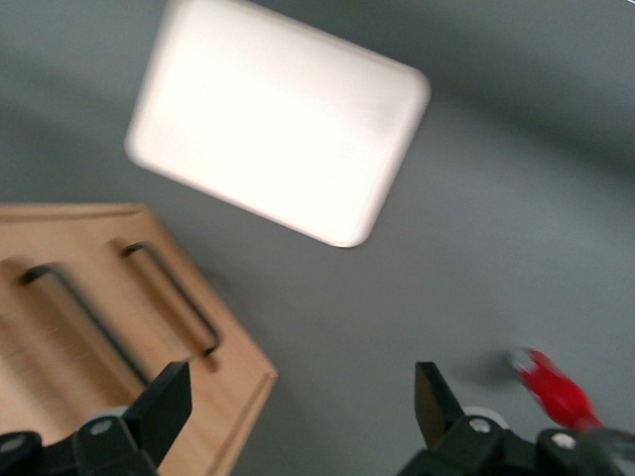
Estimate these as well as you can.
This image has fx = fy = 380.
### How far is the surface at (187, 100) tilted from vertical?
Roughly 90 deg.

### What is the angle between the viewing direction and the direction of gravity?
Roughly 10 deg.

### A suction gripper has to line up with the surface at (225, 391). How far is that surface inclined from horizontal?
Roughly 88 deg.

